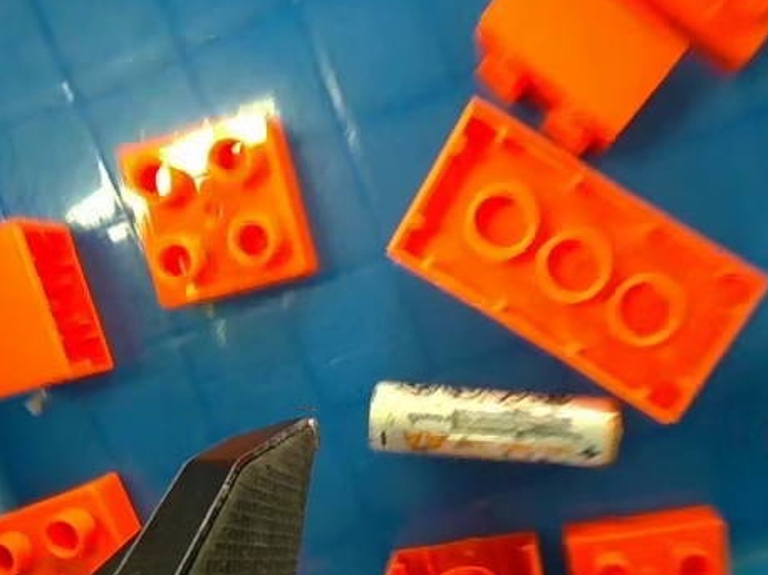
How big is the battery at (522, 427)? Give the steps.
Actual size ~ 4.8 cm
Opposite edges: (369, 415), (618, 435)
Apparent size = sqrt((618 - 369)**2 + (435 - 415)**2) = 250 px
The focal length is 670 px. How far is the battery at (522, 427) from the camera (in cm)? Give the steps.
Distance = focal length * actual size / apparent size = 670 * 4.8 / 250 = 12.9 cm
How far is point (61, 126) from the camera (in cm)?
13.4
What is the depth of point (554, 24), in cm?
11.2
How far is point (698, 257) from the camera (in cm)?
11.9
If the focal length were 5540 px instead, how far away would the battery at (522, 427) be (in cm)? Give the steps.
Distance = focal length * actual size / apparent size = 5540 * 4.8 / 250 = 106.4 cm
